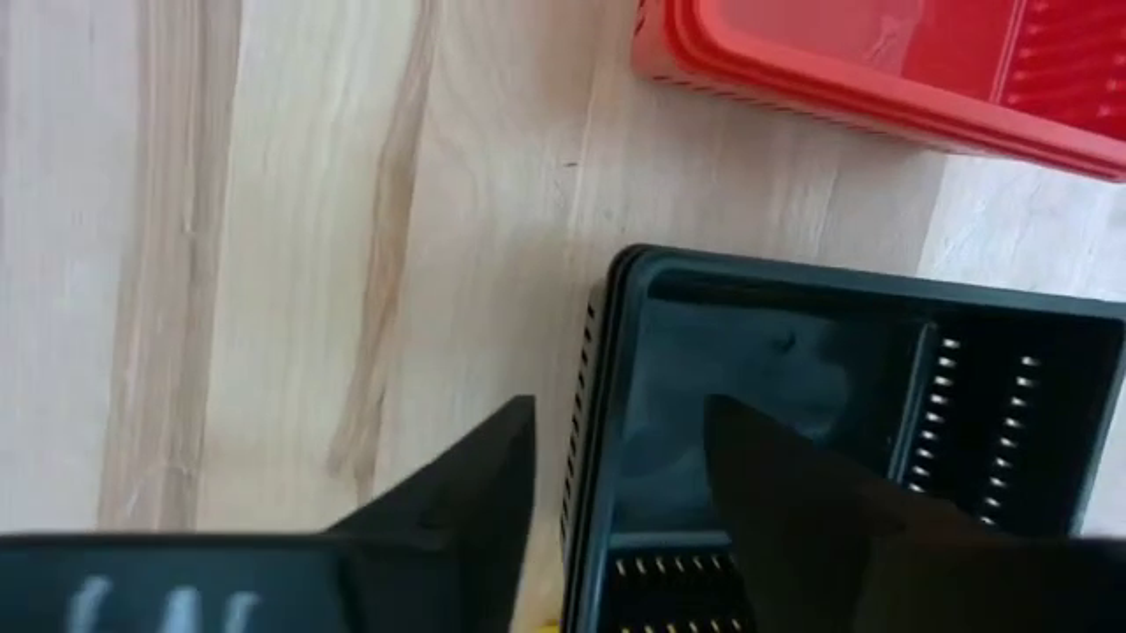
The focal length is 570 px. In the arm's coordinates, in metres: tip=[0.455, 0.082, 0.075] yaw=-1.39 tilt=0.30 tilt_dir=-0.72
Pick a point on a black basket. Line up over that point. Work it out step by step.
Black basket: at (947, 380)
Going straight down, the gripper lands at: (606, 403)
Offset right in the image ≈ 0.140 m
Offset up in the image ≈ -0.017 m (measured in the arm's xy plane; from this camera angle, the point appears above the landing spot)
Image right, in the arm's axes = (cos(yaw), sin(yaw)) = (cos(-1.39), sin(-1.39)) = (0.180, -0.984)
Image up, in the arm's axes = (-sin(yaw), cos(yaw)) = (0.984, 0.180)
Move = offset right × image right + offset up × image up = 0.140 × (0.180, -0.984) + (-0.017) × (0.984, 0.180) = (0.008, -0.141) m
New position = tip + move = (0.455, 0.082) + (0.008, -0.141) = (0.463, -0.059) m
Distance to move = √(0.008² + (-0.141)²) = 0.141 m
Already lined up (within 0.02 m)? 0.141 ≥ 0.02, so no
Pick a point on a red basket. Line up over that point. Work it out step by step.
Red basket: at (972, 76)
Going straight down, the gripper lands at: (606, 403)
Offset right in the image ≈ 0.142 m
Offset up in the image ≈ 0.085 m
Image right, in the arm's axes = (cos(yaw), sin(yaw)) = (cos(-1.39), sin(-1.39)) = (0.180, -0.984)
Image up, in the arm's axes = (-sin(yaw), cos(yaw)) = (0.984, 0.180)
Move = offset right × image right + offset up × image up = 0.142 × (0.180, -0.984) + 0.085 × (0.984, 0.180) = (0.109, -0.124) m
New position = tip + move = (0.455, 0.082) + (0.109, -0.124) = (0.564, -0.042) m
Distance to move = √(0.109² + (-0.124)²) = 0.165 m
Already lined up (within 0.02 m)? 0.165 ≥ 0.02, so no
